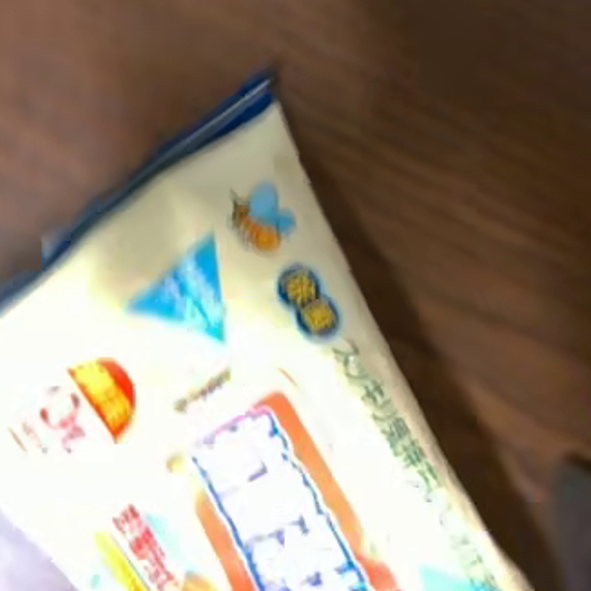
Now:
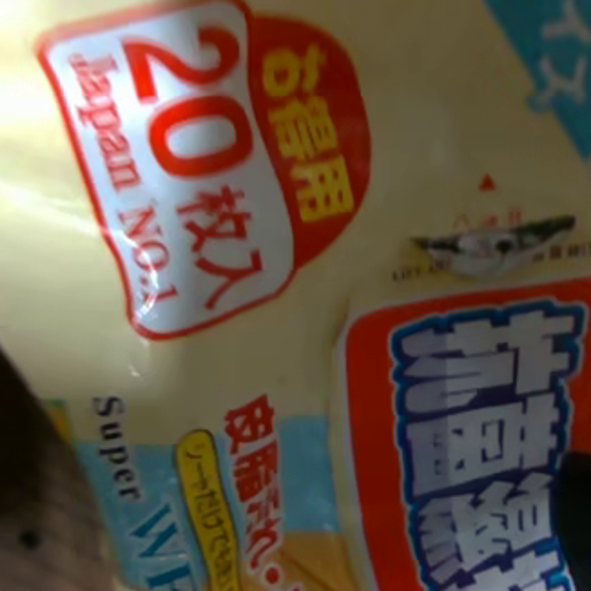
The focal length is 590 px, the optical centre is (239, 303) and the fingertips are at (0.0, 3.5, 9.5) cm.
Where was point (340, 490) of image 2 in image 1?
[199, 548]
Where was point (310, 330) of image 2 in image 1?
[147, 474]
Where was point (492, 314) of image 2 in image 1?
[227, 426]
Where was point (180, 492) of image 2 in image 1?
[103, 562]
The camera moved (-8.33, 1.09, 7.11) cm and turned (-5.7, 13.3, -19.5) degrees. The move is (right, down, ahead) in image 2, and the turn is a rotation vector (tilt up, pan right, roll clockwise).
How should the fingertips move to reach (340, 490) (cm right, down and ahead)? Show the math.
Match in image 1: (199, 548)
Lens distortion: small
Without the rotation = (199, 548) rotated by (5.7, -13.3, 19.5) degrees = (-10, 444)
Disparity in x = -10 - 340 = -350 px
Pixels from centre = -10 - 239 = -249 px
Depth = (focal length × move right - pixels from centre × move ahead) / disparity = (590 × (-8.33) - (-249) × 7.11) / (-350) = (-4914.7 - (-1770.39)) / (-350) = -3144.31 / (-350) = 9.0 cm
Right of the camera = (x - centre x) × depth / focal length = (340 - 239) × 9.0 / 590 = 1.5 cm
Down from the camera = (y - centre y) × depth / focal length = (490 - 303) × 9.0 / 590 = 2.9 cm
Offset = (right, down, depth) - fingertips = (1.5, 2.9, 9.0) - (0.0, 3.5, 9.5) = (1.5, -0.6, -0.5) cm
Is that point where the fingertips would close? yes
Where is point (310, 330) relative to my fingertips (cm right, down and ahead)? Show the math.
Match in image 1: (147, 474)
Lens distortion: small
Without the rotation = (147, 474) rotated by (5.7, -13.3, 19.5) degrees = (-41, 357)
Disparity in x = -41 - 310 = -351 px
Pixels from centre = -41 - 239 = -280 px
Depth = (focal length × move right - pixels from centre × move ahead) / disparity = (590 × (-8.33) - (-280) × 7.11) / (-351) = (-4914.7 - (-1990.8)) / (-351) = -2923.9 / (-351) = 8.3 cm
Right of the camera = (x - centre x) × depth / focal length = (310 - 239) × 8.3 / 590 = 1.0 cm
Down from the camera = (y - centre y) × depth / focal length = (330 - 303) × 8.3 / 590 = 0.4 cm
Offset = (right, down, depth) - fingertips = (1.0, 0.4, 8.3) - (0.0, 3.5, 9.5) = (1.0, -3.1, -1.2) cm
Is that point where the fingertips would close? no
